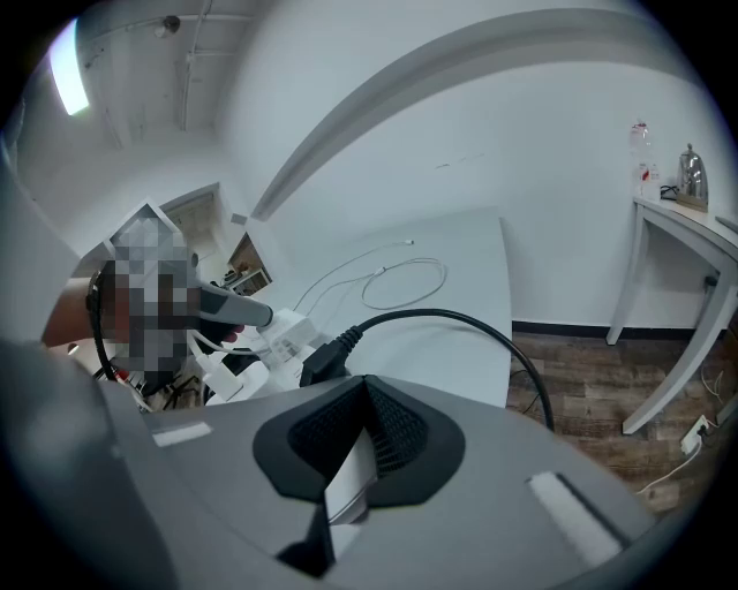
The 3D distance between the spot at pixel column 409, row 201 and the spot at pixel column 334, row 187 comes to 60.0 centimetres.
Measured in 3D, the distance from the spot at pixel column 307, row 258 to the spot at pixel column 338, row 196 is 96.9 centimetres.
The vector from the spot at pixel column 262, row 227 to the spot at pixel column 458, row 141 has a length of 247.6 centimetres.
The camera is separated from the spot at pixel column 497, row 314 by 15.7 centimetres.
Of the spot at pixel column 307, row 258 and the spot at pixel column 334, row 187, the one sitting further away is the spot at pixel column 307, row 258.
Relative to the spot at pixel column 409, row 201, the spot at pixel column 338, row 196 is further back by 28.1 centimetres.
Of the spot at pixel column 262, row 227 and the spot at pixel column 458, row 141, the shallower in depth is the spot at pixel column 458, row 141.
